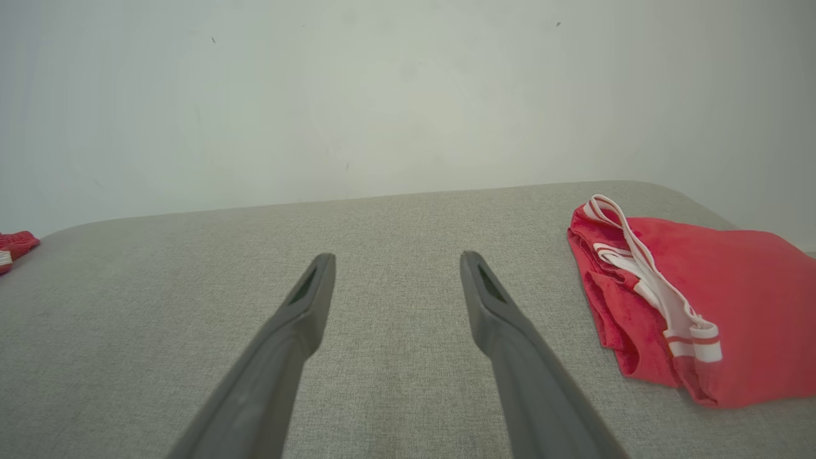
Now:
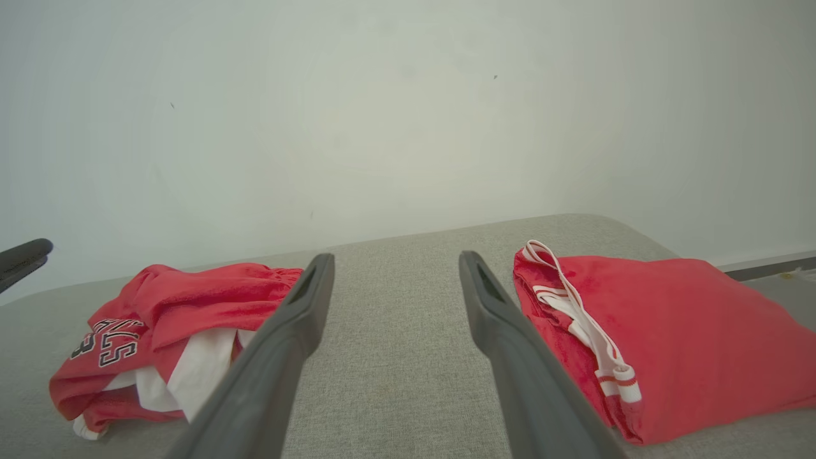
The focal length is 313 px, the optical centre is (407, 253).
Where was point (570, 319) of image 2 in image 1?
[636, 278]
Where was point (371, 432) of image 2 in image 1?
[418, 371]
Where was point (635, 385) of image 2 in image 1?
[716, 344]
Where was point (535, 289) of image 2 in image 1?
[596, 247]
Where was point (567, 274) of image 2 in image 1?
[635, 233]
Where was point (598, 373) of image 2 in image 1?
[667, 333]
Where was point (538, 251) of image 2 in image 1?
[602, 207]
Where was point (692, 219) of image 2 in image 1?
[750, 202]
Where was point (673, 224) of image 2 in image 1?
[729, 206]
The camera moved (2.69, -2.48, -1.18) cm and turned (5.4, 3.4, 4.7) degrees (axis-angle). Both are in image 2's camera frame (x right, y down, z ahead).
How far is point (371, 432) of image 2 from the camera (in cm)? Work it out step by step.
Same point in image 1: (418, 371)
Lens distortion: small
With the camera's turn undone = (418, 371) rotated by (-5.4, -3.4, -4.7) degrees = (411, 405)
Shift in x = 411 - 371 = 40 px
Pixels from centre = 411 - 407 = 4 px
Depth = (focal length * move right - pixels from centre * move ahead) / shift = (313 * 2.69 - 4 * (-1.18)) / 40 = (841.97 - (-4.72)) / 40 = 846.69 / 40 = 21.2 cm
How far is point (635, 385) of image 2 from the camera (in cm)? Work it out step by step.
Same point in image 1: (716, 344)
Lens distortion: too large to triangulate
Depth ~ 17.1 cm
